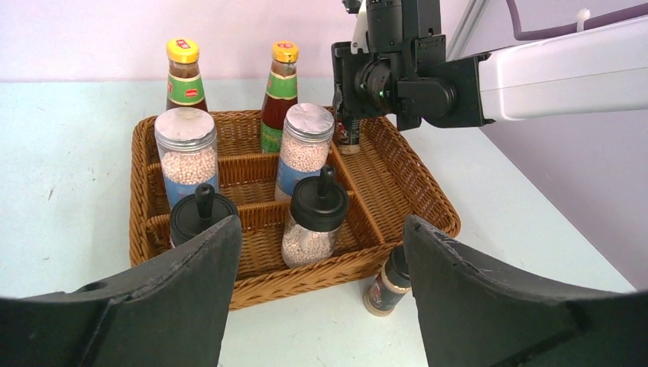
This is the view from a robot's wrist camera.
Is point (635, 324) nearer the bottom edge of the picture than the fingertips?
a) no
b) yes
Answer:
b
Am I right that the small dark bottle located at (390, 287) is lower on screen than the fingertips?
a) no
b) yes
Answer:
b
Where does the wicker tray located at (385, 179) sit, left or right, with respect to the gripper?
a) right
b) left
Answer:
a
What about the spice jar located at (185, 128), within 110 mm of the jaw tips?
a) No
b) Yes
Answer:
a
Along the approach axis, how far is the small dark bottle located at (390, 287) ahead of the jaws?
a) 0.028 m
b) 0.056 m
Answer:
b
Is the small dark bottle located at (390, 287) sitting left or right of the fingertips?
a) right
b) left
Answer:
a
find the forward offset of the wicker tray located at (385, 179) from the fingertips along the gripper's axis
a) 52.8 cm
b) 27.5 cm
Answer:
b
